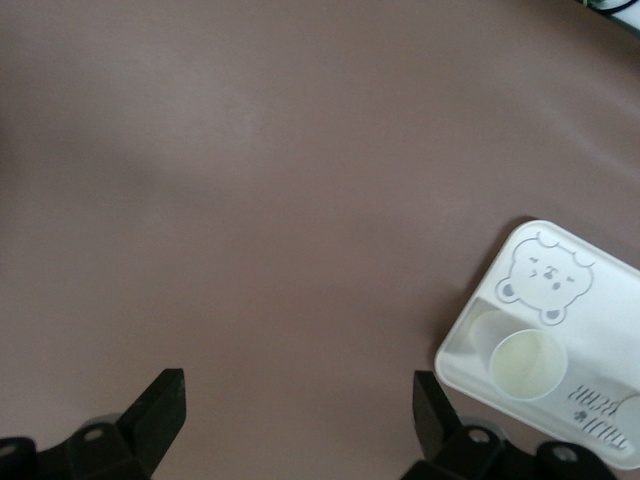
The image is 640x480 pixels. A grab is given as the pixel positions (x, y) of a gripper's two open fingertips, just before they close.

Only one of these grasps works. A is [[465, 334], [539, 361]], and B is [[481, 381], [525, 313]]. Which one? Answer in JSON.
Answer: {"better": "B", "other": "finger_hits_object"}

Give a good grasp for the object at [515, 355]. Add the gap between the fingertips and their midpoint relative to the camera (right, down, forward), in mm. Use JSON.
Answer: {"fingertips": [[481, 378], [545, 322]], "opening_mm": 90, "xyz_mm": [203, 114, 412]}

